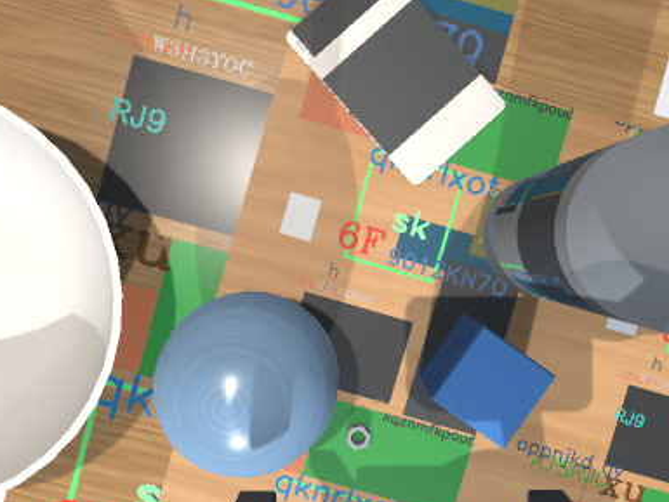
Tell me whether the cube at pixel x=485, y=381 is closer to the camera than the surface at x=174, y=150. Yes.
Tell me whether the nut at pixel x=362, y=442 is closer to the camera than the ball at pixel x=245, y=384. No.
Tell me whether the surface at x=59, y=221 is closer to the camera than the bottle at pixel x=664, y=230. No.
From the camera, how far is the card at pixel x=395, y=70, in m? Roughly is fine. 0.22
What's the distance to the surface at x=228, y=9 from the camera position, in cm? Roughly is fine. 22
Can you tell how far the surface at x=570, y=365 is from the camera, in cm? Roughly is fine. 22
